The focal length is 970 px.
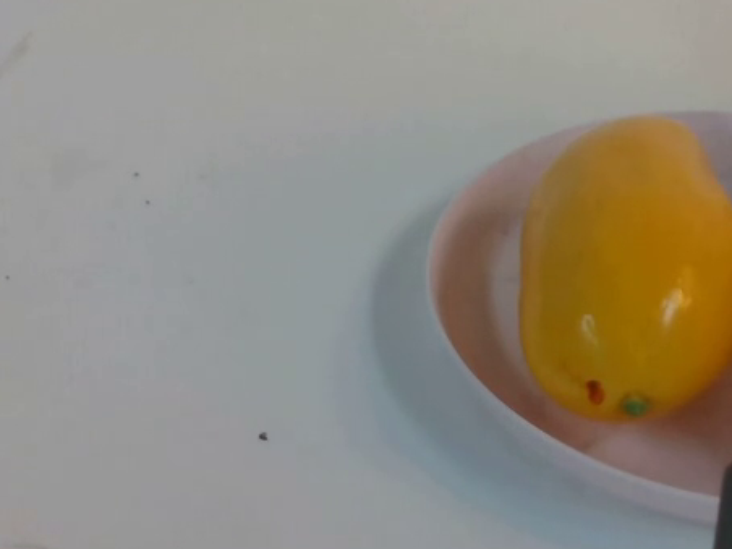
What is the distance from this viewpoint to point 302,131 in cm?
42.1

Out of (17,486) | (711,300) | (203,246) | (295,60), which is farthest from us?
(295,60)

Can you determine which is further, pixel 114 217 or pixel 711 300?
pixel 114 217

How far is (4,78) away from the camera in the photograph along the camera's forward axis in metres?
0.479

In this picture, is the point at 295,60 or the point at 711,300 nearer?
the point at 711,300

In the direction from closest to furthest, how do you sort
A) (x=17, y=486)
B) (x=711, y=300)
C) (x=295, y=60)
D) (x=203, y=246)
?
(x=711, y=300), (x=17, y=486), (x=203, y=246), (x=295, y=60)

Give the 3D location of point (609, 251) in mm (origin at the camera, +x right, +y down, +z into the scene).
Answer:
(62, -6, 246)

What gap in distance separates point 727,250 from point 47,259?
0.782ft

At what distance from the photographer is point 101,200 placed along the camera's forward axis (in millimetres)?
392

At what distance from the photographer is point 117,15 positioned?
0.525 m

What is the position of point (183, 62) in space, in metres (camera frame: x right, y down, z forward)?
(-0.086, -0.101, 0.479)

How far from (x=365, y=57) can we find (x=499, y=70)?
6.5 cm

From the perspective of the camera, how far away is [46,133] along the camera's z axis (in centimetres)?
43.5

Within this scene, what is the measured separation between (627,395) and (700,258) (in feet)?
0.129

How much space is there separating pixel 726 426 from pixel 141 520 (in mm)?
165

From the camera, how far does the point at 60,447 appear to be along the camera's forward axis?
0.958 feet

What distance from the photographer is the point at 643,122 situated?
0.295 metres

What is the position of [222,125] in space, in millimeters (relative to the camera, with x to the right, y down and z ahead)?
(-61, -64, 430)

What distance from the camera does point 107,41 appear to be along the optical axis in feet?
1.648

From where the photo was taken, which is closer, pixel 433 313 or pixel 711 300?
pixel 711 300

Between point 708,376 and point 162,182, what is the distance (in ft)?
0.771

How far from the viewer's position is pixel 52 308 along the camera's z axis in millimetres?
343

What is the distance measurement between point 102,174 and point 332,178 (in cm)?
9.4
